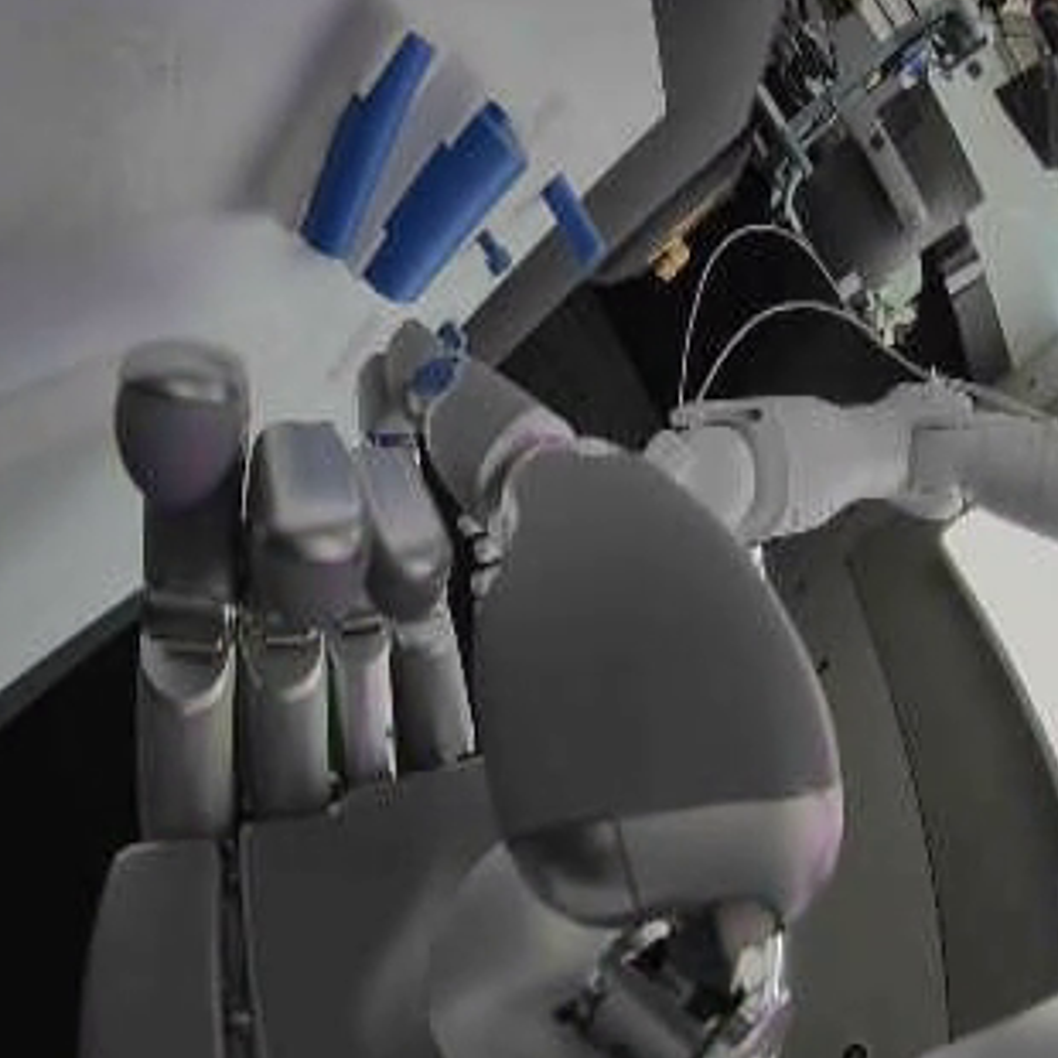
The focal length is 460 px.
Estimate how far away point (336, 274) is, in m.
0.174
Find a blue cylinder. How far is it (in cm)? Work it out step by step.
Location: (452, 192)
Edges: (416, 179), (473, 227)
Span in pixels = √((473 - 416)² + (227 - 179)²) = 75 px
Real span ≈ 2.2 cm
Depth = focal length · real span / span in pixels = 460 · 2.2 / 75 = 13.5 cm
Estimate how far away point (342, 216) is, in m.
0.110
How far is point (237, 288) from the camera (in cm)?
13.4
